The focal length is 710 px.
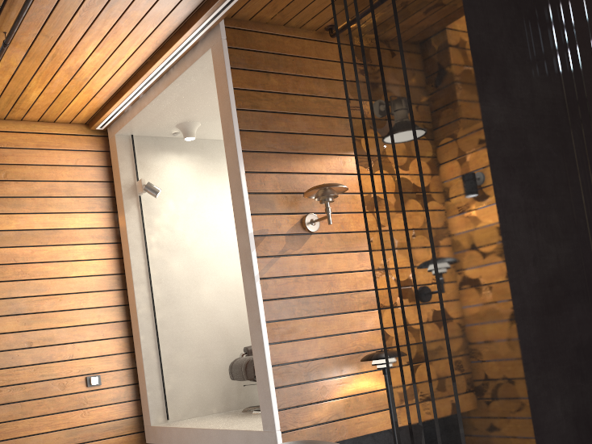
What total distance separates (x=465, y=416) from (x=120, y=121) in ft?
15.8

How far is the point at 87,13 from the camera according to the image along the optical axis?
14.1ft

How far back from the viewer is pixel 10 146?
18.7ft

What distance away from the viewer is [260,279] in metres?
4.38

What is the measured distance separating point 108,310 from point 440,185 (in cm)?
456

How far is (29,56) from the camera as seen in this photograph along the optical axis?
15.5 feet

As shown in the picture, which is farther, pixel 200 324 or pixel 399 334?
pixel 200 324

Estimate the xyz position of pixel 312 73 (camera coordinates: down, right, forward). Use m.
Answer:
(-1.00, 0.11, 4.96)

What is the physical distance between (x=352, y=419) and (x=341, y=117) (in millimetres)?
2051

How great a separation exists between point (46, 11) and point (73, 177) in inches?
78.0

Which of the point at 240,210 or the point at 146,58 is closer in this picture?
the point at 240,210

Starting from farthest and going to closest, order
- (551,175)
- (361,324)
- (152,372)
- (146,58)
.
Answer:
1. (152,372)
2. (146,58)
3. (361,324)
4. (551,175)

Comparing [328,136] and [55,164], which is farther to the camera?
[55,164]

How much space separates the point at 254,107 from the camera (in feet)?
15.1

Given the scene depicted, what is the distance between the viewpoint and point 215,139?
6628mm

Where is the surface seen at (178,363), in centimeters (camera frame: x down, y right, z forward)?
(119, -99, 592)

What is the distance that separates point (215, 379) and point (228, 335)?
0.41 meters

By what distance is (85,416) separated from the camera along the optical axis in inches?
218

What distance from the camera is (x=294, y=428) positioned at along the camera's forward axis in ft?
14.0

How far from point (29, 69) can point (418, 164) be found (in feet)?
12.7

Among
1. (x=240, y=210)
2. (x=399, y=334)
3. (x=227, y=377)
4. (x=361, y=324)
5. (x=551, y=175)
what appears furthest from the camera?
(x=227, y=377)

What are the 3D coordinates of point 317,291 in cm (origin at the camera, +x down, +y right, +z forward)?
(45, 14, 458)

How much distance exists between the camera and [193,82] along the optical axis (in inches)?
205
